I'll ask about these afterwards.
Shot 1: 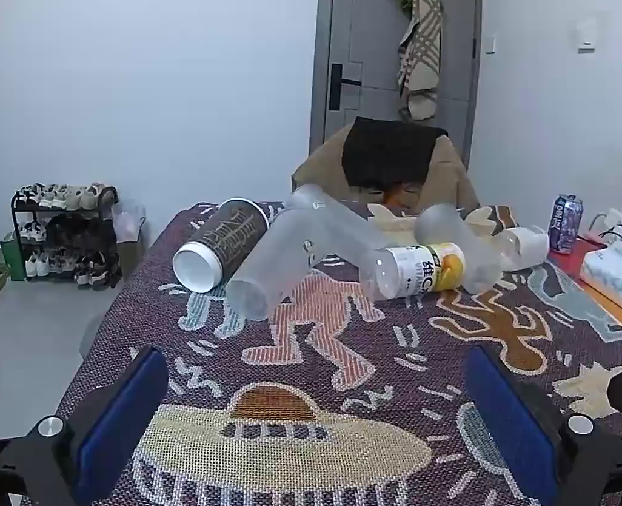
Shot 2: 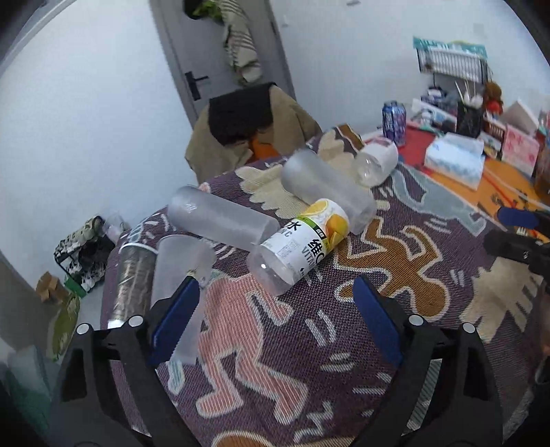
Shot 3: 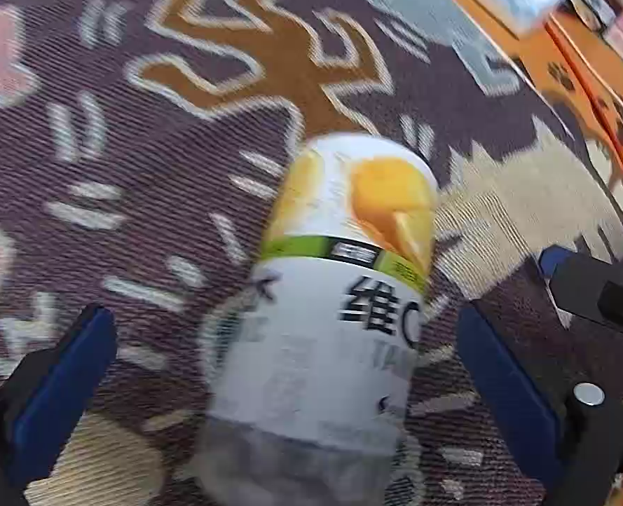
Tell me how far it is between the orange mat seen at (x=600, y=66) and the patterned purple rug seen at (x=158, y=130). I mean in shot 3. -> 54 centimetres
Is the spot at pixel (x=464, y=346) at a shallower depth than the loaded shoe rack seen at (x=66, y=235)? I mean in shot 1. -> Yes
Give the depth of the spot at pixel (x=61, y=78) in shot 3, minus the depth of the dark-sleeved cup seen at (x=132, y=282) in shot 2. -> -4 centimetres
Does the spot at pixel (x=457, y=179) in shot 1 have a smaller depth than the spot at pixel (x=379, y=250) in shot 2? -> No
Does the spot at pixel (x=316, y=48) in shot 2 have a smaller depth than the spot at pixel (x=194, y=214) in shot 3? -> No
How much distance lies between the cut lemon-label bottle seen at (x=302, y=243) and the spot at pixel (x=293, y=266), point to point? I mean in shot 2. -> 3 centimetres
